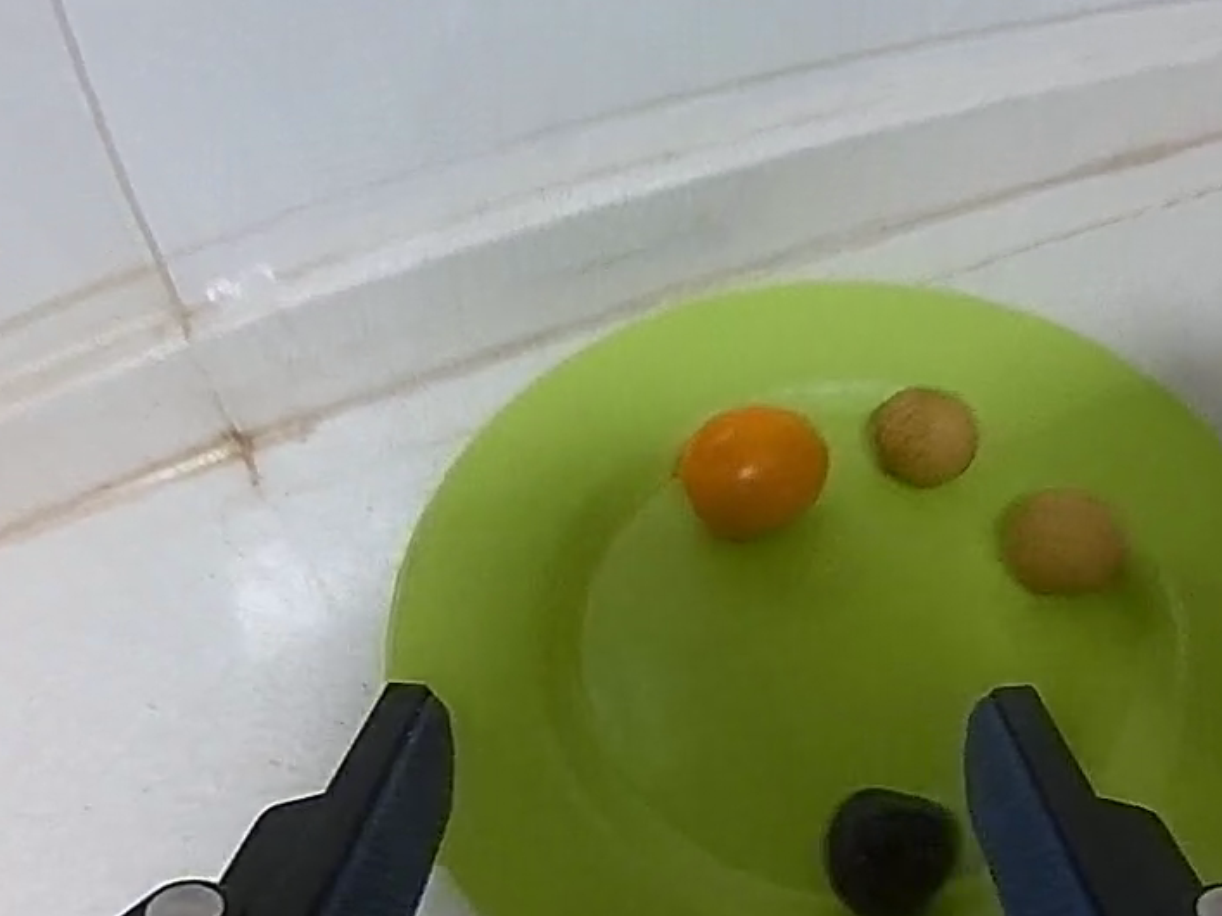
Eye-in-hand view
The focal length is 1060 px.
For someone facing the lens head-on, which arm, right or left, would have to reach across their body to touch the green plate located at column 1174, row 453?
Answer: right
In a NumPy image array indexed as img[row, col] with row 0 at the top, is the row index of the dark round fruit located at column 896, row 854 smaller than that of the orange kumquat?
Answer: no
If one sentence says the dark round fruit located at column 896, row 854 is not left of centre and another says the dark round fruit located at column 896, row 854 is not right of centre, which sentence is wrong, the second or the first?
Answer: the second
